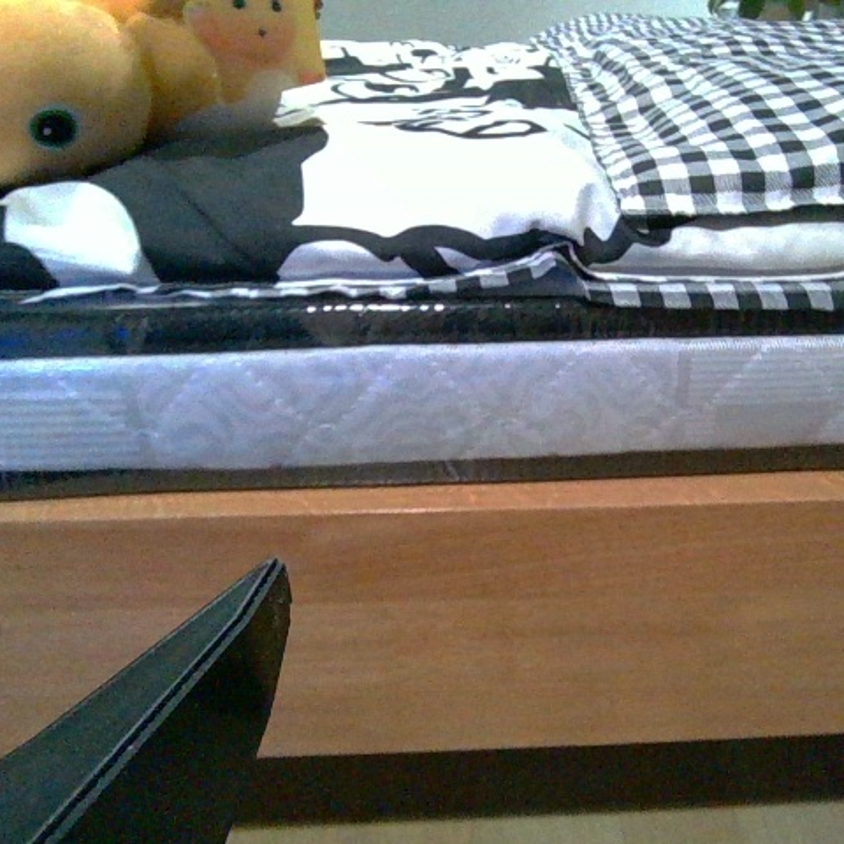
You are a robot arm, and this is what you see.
side-to-side offset of the black-and-white duvet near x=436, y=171 from fingertips
Use a full sentence. Relative to the jaws, the side-to-side position of the black-and-white duvet is 43 millimeters to the left.
side-to-side offset of the white quilted mattress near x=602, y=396 from fingertips
Use a full sentence. Relative to the jaws, the side-to-side position of the white quilted mattress is 31 millimeters to the right.
side-to-side offset of the plush toy near x=65, y=87 from fingertips
Use a full sentence. Relative to the jaws, the side-to-side position of the plush toy near x=65, y=87 is 198 millimeters to the left.
From the fingertips, how far forward (along the gripper axis) is the white quilted mattress? Use a full sentence. The fingertips would draw even with the white quilted mattress after a forward move of 204 millimeters.
What's the distance from my viewpoint to the black-and-white duvet? Use a full sentence. From where the picture was taken, the black-and-white duvet is about 317 millimeters away.
